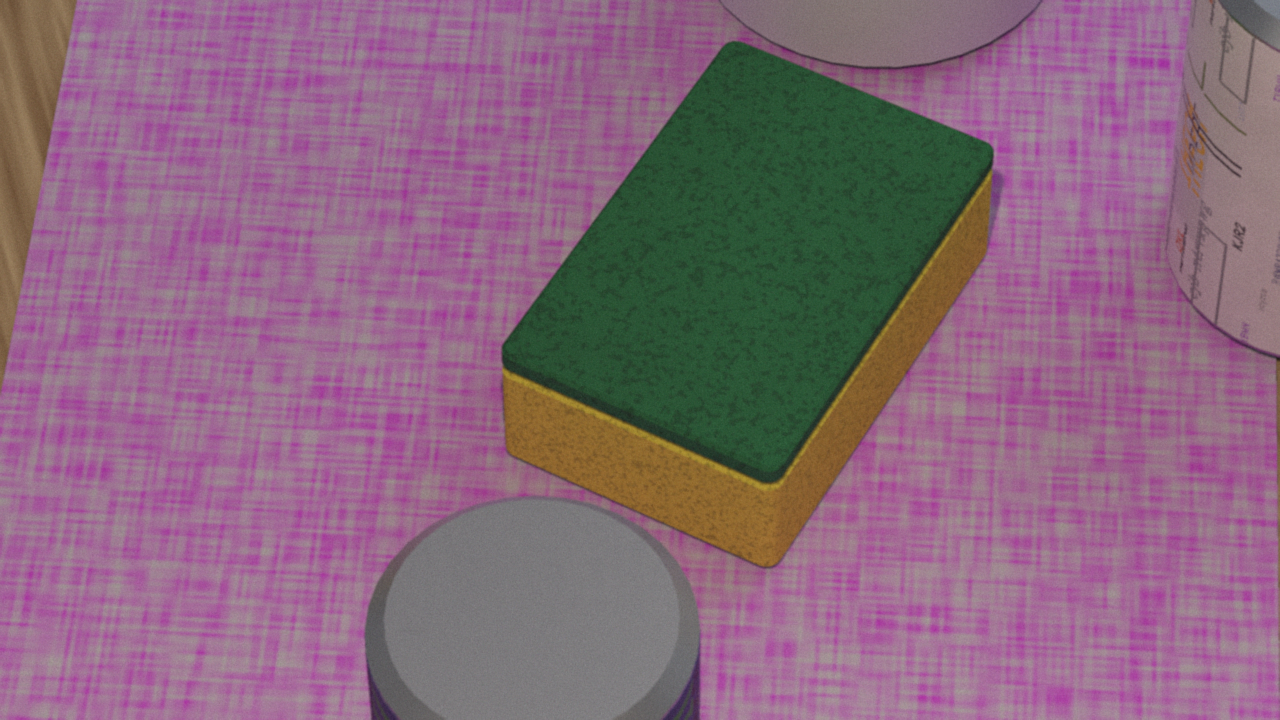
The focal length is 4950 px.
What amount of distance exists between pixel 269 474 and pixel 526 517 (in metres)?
0.173

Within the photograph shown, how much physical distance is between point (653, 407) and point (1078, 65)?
177 mm

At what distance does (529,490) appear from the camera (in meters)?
1.143

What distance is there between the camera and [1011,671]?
1111 millimetres

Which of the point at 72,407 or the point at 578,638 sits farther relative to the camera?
the point at 72,407

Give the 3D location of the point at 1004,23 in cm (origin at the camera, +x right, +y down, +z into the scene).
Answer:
(9.0, -8.3, 122.3)

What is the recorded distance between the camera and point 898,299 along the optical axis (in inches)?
44.55

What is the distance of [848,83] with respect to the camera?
1.221 m

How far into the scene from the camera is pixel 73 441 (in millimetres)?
1153

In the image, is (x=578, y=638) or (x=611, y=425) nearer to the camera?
(x=578, y=638)

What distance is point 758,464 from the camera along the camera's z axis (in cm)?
109.9

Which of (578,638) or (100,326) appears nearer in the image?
(578,638)

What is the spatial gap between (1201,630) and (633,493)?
5.22 inches

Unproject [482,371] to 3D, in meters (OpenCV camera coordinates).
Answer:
(-0.037, 0.003, 1.165)

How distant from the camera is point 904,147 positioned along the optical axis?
1157 millimetres

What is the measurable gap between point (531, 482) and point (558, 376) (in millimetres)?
39

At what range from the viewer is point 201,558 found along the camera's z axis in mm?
1132

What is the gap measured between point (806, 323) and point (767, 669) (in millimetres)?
79

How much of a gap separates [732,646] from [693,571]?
0.074ft

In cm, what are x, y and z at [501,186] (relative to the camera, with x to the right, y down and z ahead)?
(-3.4, -4.2, 120.1)

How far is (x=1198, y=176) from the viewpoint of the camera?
3.739ft
